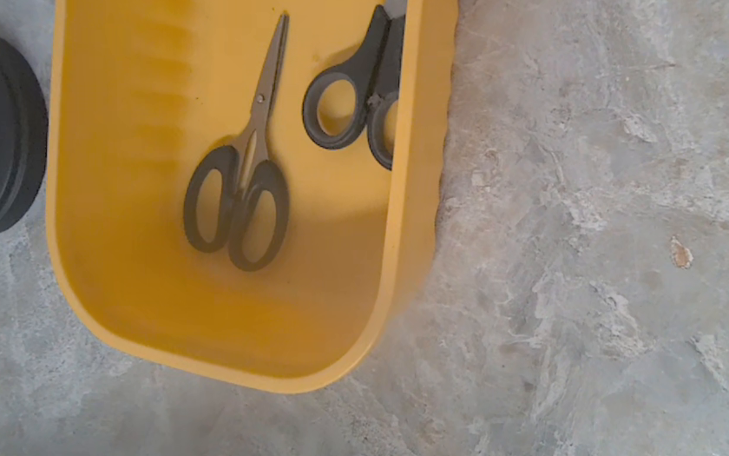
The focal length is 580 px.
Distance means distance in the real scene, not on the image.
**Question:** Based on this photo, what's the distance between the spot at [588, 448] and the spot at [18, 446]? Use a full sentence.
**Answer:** The actual distance between the spot at [588, 448] and the spot at [18, 446] is close to 0.352 metres.

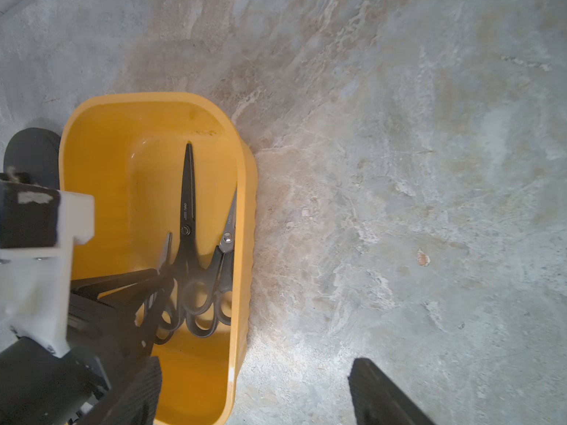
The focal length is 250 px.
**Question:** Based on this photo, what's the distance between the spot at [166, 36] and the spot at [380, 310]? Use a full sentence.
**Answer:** The actual distance between the spot at [166, 36] and the spot at [380, 310] is close to 0.299 metres.

